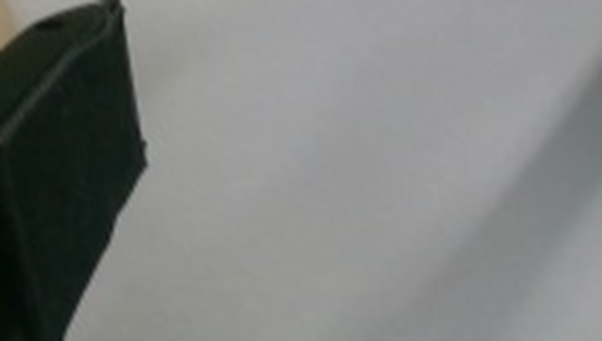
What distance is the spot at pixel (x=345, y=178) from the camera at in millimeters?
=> About 211 mm
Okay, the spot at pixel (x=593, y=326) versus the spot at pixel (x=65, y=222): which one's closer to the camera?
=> The spot at pixel (x=65, y=222)
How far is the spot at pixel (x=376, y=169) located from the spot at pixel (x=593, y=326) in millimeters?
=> About 73 mm
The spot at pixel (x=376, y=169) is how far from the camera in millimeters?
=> About 212 mm
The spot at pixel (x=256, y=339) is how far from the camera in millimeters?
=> About 191 mm
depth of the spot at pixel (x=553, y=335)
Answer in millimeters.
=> About 189 mm
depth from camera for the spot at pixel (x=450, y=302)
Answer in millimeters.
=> About 194 mm
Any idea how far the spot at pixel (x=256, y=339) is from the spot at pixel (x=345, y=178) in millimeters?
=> About 52 mm
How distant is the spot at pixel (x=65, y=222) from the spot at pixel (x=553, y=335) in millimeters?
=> About 142 mm
